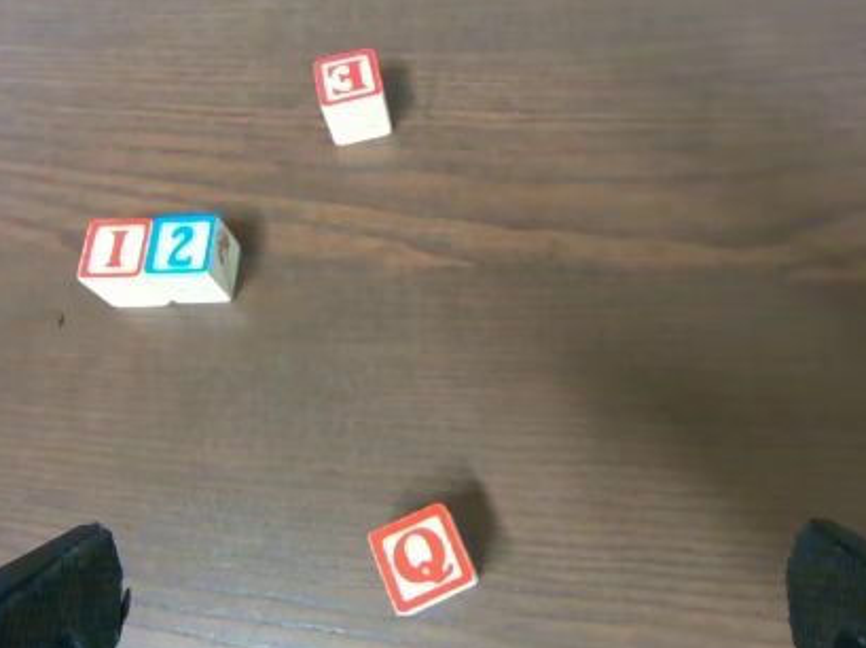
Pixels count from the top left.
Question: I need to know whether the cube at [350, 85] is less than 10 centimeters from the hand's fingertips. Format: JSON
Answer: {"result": false}

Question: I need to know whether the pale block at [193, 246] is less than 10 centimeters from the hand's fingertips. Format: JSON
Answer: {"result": false}

